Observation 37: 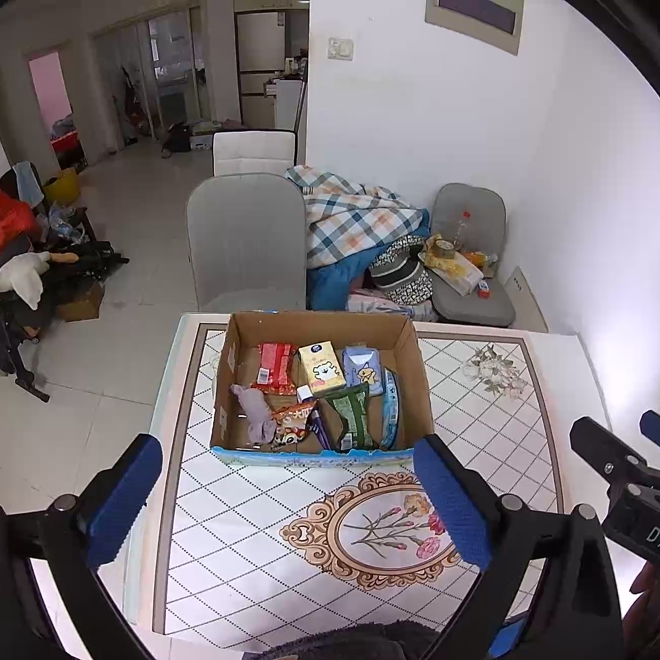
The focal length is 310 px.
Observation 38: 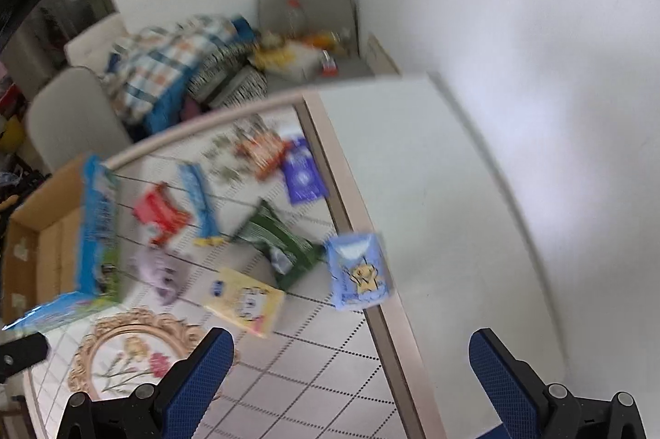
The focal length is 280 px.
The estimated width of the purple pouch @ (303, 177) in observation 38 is 0.056 m.
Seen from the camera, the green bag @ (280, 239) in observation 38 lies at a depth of 0.373 m.
